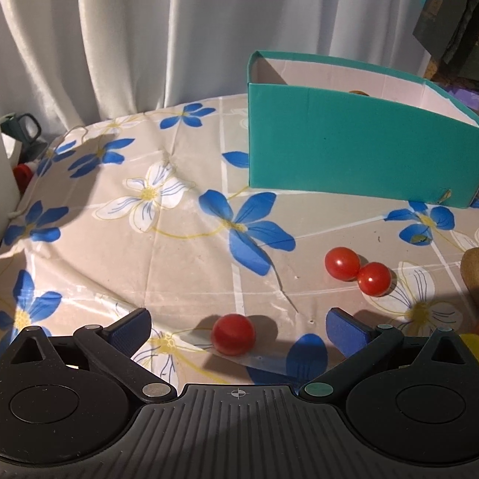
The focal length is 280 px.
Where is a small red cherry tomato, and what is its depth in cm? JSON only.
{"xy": [233, 334], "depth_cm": 15.8}
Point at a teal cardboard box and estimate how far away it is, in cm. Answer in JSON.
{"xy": [358, 147], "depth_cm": 23.0}
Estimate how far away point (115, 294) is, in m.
0.199
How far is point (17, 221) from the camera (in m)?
0.266
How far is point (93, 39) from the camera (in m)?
0.305
